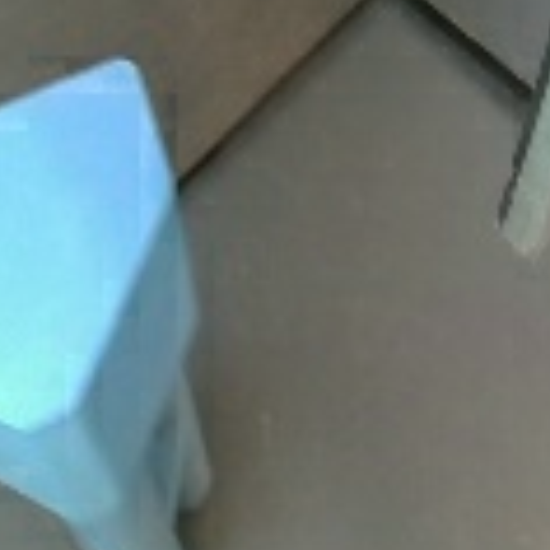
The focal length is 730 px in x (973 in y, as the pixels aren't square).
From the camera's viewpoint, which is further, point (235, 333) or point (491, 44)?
point (491, 44)

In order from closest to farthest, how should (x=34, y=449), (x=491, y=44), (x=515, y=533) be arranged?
1. (x=34, y=449)
2. (x=515, y=533)
3. (x=491, y=44)

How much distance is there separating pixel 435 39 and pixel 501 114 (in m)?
0.047

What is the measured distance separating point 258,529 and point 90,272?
5.99 inches

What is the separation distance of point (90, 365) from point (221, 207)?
0.200 metres

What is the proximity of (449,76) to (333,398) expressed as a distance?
0.142 metres

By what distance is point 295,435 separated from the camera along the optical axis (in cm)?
28.9

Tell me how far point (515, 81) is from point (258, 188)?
13.5 cm

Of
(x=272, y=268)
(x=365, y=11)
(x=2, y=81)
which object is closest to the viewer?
(x=2, y=81)

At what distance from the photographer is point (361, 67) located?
36.2 centimetres

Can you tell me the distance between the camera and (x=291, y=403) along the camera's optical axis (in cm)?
29.4

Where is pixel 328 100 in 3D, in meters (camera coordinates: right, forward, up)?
(0.027, 0.355, 0.065)

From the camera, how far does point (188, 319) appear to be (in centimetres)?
17.9

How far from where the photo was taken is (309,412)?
0.292m

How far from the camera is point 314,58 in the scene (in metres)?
0.366

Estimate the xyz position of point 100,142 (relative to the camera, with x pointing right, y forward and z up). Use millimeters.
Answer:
(-37, 157, 21)

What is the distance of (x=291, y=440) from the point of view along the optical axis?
288mm

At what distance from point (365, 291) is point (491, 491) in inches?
3.09

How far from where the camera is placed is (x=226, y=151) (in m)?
0.345

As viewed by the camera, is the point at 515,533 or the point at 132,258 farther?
the point at 515,533

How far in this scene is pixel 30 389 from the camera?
135mm

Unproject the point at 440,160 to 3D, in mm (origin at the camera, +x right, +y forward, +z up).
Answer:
(78, 337, 40)

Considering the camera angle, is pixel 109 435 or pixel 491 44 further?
pixel 491 44
